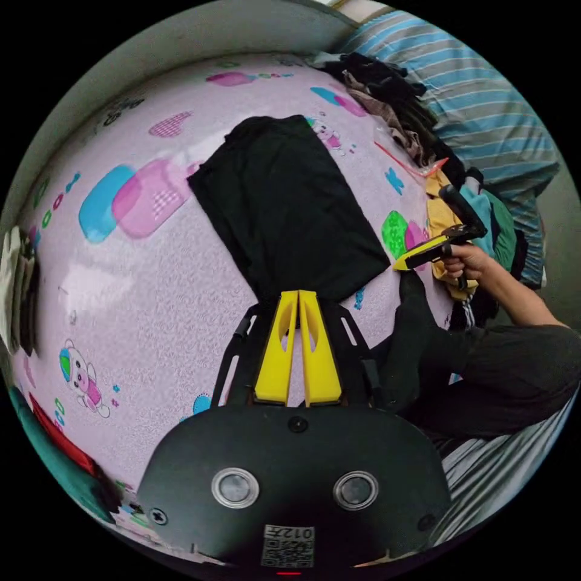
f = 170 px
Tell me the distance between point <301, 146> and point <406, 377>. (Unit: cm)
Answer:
51.5
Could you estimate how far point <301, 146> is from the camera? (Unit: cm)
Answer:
26.8
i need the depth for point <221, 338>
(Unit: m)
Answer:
0.245
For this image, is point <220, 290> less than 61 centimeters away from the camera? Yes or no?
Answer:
yes
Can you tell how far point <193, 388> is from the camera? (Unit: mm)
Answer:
225
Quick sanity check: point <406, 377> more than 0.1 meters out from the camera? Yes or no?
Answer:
yes
